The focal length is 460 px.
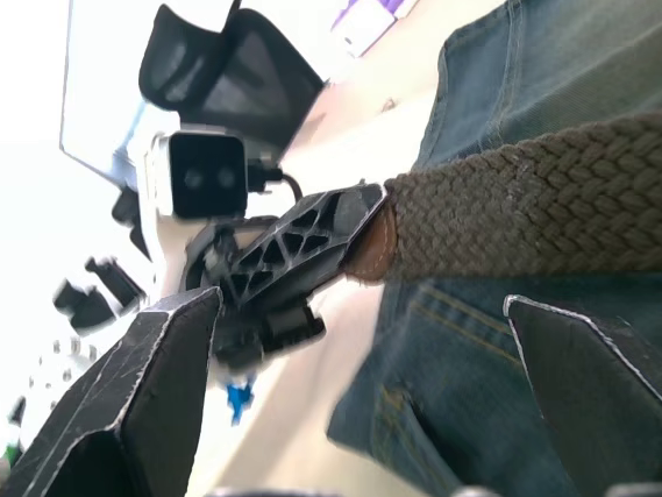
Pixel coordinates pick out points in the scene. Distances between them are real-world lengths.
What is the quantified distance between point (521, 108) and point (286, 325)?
0.178 m

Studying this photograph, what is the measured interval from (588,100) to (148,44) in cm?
104.8

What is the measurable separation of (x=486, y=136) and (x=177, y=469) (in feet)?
0.803

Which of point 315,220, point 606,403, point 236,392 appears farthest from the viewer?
point 236,392

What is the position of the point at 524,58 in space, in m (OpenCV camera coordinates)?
(0.122, -0.120, 0.286)

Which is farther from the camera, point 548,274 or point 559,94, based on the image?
point 559,94

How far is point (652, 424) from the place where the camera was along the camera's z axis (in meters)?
0.062

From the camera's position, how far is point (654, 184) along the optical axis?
0.101 m

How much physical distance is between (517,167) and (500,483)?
0.097m

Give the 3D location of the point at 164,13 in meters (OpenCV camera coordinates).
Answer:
(-0.354, -0.500, 0.969)

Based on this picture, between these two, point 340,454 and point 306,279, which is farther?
point 340,454

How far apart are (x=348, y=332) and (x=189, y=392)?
0.209 metres

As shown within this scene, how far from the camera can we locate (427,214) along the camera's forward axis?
0.137 metres

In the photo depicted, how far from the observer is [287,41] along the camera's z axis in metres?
0.920

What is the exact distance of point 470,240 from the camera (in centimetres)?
12.9

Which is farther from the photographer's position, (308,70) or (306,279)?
(308,70)

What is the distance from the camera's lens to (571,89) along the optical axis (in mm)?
221

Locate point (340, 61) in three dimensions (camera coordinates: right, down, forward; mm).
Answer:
(17, -330, 804)

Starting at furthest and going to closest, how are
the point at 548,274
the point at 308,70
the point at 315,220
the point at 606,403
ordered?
the point at 308,70 → the point at 315,220 → the point at 548,274 → the point at 606,403

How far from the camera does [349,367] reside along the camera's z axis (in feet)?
0.857

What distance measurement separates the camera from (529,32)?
0.300m

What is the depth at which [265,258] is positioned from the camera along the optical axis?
0.171 meters

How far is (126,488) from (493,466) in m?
0.121
